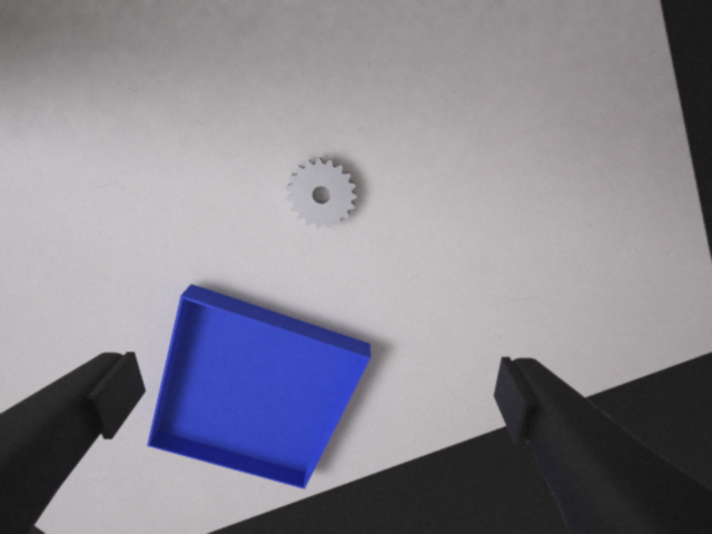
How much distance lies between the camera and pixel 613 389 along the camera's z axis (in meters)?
1.281

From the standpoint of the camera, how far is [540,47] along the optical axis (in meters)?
0.254

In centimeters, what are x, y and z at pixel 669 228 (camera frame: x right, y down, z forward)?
(24.6, -3.0, 30.3)

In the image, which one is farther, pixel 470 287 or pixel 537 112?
pixel 470 287

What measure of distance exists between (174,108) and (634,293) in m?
0.393

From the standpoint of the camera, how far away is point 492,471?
145.5 cm

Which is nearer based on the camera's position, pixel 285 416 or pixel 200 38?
pixel 200 38

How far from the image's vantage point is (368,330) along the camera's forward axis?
0.349m

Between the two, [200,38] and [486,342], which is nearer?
[200,38]

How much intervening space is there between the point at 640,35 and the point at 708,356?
140.7cm

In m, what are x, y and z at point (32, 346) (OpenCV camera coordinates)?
(-0.304, 0.075, 0.364)

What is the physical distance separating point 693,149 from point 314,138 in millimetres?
1120

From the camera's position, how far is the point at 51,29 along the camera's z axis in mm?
255

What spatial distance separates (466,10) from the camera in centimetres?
24.6

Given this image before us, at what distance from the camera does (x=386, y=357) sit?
14.21 inches

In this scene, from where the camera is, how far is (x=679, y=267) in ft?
1.040

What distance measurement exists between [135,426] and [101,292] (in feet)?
0.526
